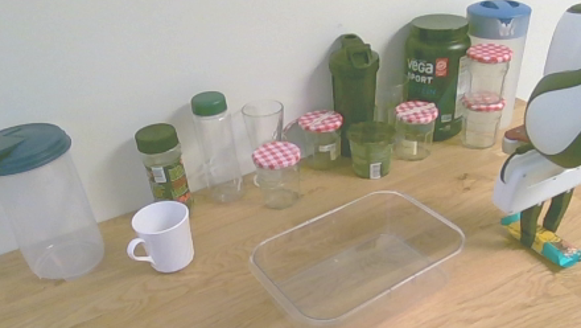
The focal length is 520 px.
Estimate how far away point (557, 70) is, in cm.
60.1
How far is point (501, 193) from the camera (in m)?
0.681
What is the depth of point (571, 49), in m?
0.578
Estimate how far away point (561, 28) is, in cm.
58.4
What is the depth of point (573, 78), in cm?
49.1
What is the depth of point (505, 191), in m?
0.674
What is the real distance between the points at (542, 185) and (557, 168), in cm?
3.1
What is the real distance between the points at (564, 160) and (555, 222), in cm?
27.2
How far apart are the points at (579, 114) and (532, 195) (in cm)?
21.2
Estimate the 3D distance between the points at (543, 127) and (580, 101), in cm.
4.6
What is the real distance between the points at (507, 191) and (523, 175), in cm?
2.8
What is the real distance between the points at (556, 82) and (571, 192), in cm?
28.2
